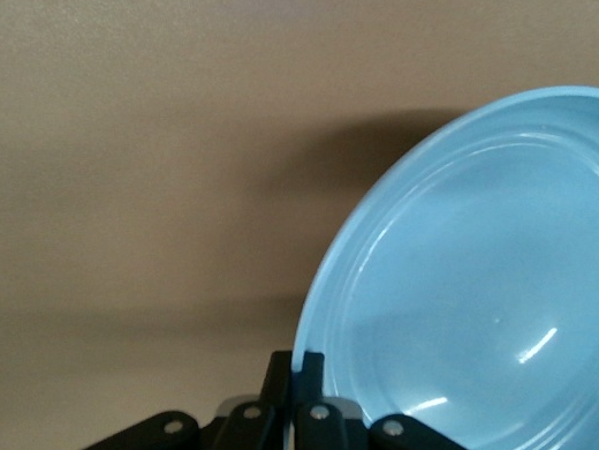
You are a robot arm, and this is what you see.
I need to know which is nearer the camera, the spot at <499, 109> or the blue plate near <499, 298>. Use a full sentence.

Comparing the spot at <499, 109> and the blue plate near <499, 298>, the smaller distance from the camera belongs to the spot at <499, 109>.

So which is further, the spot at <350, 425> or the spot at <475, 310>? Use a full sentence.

Checking the spot at <350, 425> against the spot at <475, 310>, the farther from the camera turns out to be the spot at <475, 310>.

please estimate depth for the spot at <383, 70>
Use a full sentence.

Along the camera's viewing axis, the spot at <383, 70> is 0.186 m out.

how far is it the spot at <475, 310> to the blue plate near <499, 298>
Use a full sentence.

In the real scene, the spot at <475, 310> and the blue plate near <499, 298> are separated by 0.012 m, point to point.

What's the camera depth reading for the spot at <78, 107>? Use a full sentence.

The estimated depth of the spot at <78, 107> from the camera is 0.188 m.

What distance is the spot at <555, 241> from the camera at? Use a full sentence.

The distance between the camera and the spot at <555, 241> comes out to 0.181 m.

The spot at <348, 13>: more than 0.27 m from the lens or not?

no

